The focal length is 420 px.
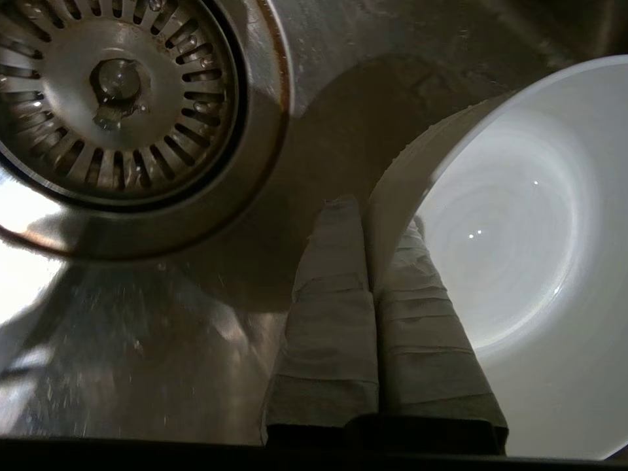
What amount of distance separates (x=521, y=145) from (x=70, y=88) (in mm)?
165

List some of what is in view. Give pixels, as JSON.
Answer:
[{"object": "white bowl", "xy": [557, 248]}]

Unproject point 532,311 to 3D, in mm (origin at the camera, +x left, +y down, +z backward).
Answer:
(-99, 34, -189)

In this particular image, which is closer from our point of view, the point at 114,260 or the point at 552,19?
the point at 114,260

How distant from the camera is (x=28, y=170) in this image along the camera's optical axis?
0.461 ft

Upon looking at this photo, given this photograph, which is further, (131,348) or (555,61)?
(555,61)

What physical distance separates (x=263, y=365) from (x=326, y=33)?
0.475ft

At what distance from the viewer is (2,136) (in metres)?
0.14

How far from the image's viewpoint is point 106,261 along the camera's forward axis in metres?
0.15

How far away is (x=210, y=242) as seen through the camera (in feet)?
0.55

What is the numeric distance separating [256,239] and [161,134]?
5.5cm

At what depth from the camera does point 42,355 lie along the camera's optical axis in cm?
14.4

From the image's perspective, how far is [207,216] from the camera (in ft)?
0.55

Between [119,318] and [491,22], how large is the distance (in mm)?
226

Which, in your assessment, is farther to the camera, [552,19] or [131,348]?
[552,19]

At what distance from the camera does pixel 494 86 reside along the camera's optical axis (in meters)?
0.23

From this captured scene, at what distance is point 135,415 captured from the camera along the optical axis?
15.9 centimetres

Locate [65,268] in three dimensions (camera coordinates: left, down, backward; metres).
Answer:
(0.086, 0.011, -0.147)
